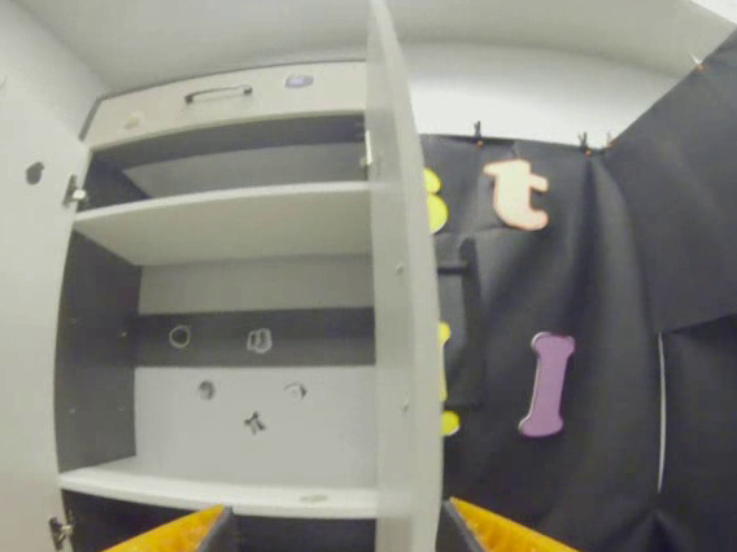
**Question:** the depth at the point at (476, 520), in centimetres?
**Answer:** roughly 11.6 cm

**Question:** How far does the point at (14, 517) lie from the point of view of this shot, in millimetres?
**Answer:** roughly 238 mm

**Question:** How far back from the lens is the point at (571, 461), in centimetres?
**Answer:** roughly 74.8 cm

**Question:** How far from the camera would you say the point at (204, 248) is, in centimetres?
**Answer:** roughly 56.1 cm

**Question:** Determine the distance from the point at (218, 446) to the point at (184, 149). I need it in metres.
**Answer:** roughly 0.497 m

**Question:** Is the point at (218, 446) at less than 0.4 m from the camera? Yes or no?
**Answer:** no

